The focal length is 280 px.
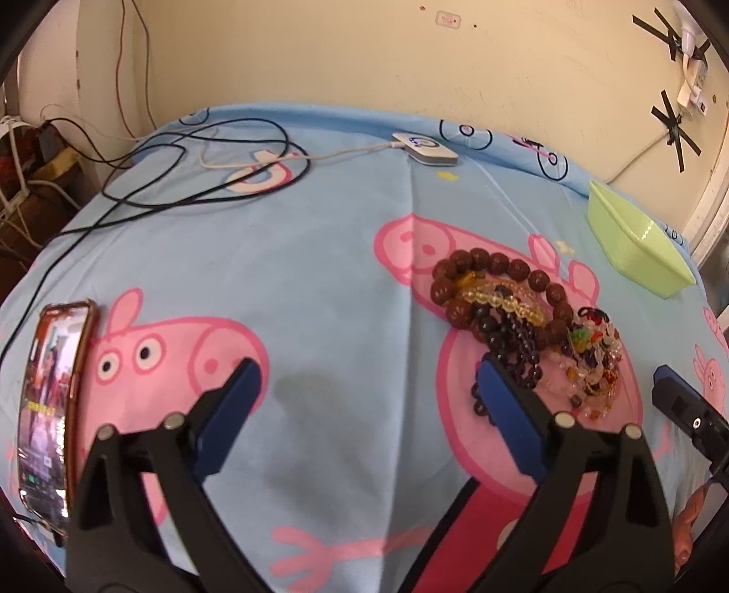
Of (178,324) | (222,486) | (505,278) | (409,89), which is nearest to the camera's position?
(222,486)

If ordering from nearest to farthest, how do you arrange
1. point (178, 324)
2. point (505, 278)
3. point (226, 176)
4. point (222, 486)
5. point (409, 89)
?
point (222, 486)
point (178, 324)
point (505, 278)
point (226, 176)
point (409, 89)

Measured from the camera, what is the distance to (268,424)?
0.111 m

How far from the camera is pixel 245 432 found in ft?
0.349

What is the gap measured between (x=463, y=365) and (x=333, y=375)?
0.070 meters

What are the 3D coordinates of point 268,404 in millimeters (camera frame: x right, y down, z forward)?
(-46, 53, 117)

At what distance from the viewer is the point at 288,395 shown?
0.122 m

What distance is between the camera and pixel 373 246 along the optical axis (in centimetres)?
19.9

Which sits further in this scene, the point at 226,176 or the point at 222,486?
the point at 226,176

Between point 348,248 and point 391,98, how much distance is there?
0.310m

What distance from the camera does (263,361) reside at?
131mm

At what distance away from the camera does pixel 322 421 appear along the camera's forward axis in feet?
0.380

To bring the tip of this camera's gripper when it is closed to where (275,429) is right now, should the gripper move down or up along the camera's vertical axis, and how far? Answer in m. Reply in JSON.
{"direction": "down", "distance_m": 0.028}

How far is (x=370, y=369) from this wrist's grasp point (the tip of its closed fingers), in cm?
0.7

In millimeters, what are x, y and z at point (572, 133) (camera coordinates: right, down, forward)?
(352, -268, 331)

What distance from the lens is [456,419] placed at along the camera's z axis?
0.123 meters

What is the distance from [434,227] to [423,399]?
145mm

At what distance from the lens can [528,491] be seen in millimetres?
97

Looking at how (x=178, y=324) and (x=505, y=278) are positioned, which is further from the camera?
(x=505, y=278)

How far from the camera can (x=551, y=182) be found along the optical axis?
0.361 m

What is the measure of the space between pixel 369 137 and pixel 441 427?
0.364 meters

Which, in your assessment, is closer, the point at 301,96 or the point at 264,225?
the point at 264,225

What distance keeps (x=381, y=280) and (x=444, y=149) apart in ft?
0.848

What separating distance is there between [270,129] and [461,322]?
1.233ft

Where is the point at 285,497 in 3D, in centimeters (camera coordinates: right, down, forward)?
(-3.4, 8.7, 9.0)

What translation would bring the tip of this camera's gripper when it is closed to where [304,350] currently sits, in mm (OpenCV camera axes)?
(-32, -4, 8)

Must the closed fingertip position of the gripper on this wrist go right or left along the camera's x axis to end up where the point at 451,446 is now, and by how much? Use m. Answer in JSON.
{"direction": "right", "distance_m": 0.039}
